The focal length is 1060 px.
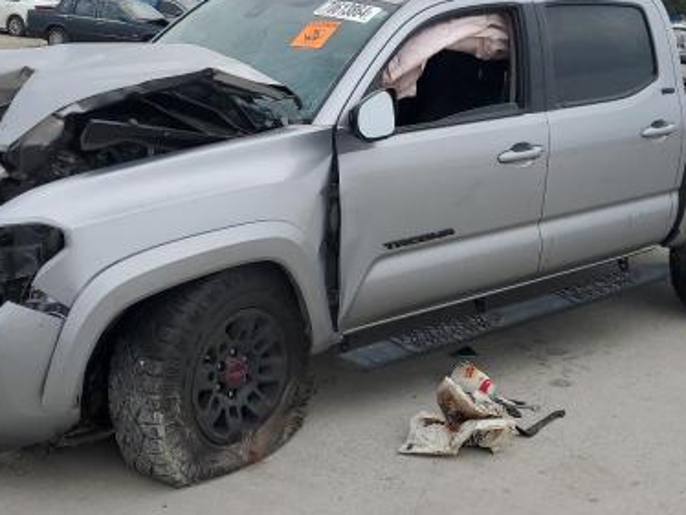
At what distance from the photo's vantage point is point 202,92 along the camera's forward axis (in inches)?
156

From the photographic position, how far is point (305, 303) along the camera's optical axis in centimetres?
400

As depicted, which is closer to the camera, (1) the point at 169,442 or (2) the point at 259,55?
(1) the point at 169,442

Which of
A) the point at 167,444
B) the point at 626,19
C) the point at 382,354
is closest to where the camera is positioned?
the point at 167,444

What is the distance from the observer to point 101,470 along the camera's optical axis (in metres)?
3.97

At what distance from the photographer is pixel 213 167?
3.74m

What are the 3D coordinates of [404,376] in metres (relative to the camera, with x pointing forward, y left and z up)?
(5.06, -0.29, -0.57)

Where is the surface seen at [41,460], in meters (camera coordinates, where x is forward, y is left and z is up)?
(4.02, 1.15, -0.77)

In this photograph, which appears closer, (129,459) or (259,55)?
(129,459)

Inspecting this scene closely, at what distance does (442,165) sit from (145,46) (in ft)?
4.22

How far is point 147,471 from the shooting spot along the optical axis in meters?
3.78

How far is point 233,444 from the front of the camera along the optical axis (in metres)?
3.95

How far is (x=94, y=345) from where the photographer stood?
3.47 m

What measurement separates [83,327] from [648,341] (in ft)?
11.0

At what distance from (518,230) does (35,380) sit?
2.24 metres

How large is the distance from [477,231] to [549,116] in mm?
664

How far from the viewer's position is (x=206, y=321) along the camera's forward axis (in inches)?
145

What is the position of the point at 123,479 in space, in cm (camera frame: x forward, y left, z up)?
(391, 81, -82)

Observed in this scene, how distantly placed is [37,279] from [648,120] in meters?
3.13

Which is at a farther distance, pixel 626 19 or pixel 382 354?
pixel 626 19

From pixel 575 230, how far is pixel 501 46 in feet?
3.03

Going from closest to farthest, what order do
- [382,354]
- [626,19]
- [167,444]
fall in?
[167,444], [382,354], [626,19]

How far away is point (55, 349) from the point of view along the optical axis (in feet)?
11.2
